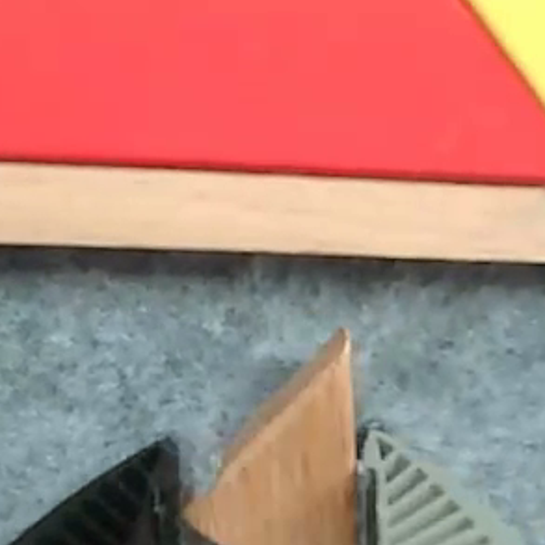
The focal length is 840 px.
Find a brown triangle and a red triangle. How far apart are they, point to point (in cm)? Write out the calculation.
Brown triangle: at (281, 506), depth ≈ 11.5 cm
Red triangle: at (231, 32), depth ≈ 9.6 cm
Offset across the image ≈ 5.8 cm
Depth offset = 11.5 - 9.6 = 1.9 cm
Straight-line distance = √(offset across the image² + depth offset²) = √(5.8² + 1.9²) = 6.1 cm
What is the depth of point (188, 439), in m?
0.12
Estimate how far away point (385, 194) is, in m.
0.10
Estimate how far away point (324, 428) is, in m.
0.11
